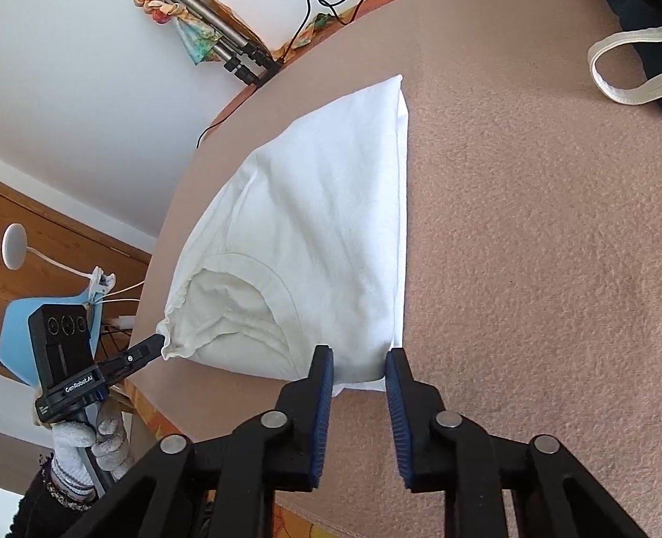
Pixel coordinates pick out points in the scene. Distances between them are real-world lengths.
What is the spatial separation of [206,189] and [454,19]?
1.322 ft

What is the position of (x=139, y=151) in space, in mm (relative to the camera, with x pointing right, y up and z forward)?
(-636, 384, 897)

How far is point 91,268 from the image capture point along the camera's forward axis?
1375 millimetres

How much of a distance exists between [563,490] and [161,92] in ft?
2.92

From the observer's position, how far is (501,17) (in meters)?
0.18

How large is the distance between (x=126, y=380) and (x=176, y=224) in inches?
12.31

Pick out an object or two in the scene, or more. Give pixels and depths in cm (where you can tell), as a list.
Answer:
- white strap [638, 71]
- garment [325, 215]: 17.0 cm

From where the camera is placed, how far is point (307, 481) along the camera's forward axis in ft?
0.20

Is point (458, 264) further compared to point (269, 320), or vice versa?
point (269, 320)

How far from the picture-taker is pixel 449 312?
13.7 cm

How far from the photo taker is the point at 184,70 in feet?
1.87

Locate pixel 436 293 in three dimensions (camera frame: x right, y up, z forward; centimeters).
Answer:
(4.8, -1.1, 14.5)

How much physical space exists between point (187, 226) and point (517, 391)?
1.573 feet

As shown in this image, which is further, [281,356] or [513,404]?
[281,356]

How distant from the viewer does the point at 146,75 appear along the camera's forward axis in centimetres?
57.8

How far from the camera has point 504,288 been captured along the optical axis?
0.406 feet

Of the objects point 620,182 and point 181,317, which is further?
point 181,317

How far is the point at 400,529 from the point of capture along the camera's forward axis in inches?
4.28
